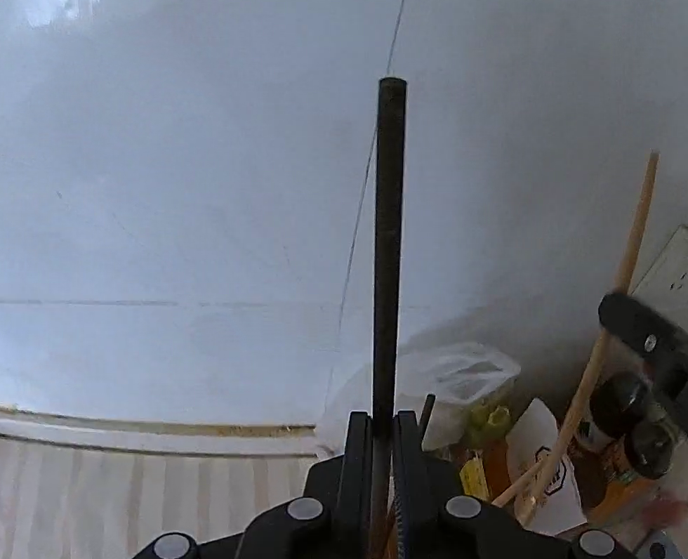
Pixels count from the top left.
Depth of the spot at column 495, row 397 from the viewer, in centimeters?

33.7 cm

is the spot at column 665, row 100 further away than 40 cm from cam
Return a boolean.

false

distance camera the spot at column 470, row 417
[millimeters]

340 mm

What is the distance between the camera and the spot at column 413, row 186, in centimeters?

23.0 cm

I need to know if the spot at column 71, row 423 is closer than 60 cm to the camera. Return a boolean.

true

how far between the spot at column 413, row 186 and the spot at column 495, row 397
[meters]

0.206 m

